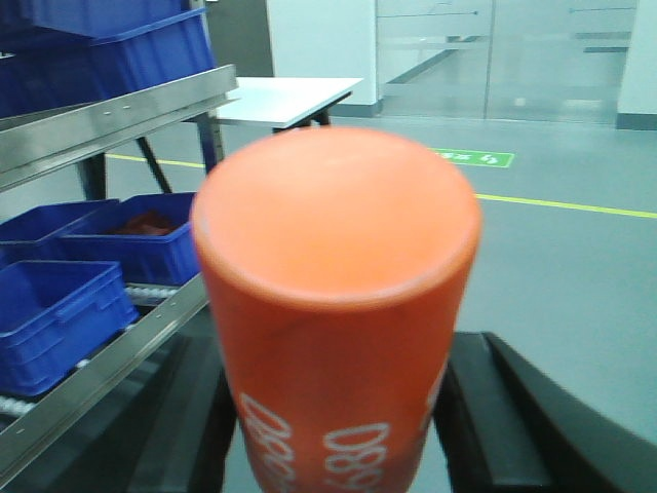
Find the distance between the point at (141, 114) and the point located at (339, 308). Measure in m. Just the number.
1.09

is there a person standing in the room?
no, nobody in view

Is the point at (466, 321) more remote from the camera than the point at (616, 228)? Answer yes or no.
No

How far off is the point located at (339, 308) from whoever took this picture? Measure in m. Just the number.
0.07

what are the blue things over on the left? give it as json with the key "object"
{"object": "plastic bins"}

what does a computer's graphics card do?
it handles the work of drawing images and video so they can be shown on the screen.

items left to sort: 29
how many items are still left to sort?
there are 29 items left to sort.

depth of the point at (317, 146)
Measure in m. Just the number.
0.09

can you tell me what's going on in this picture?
a gripper is holding an orange, cup-like object with pale markings close to the camera, with plastic bins on a conveyor and a wide open floor behind it.

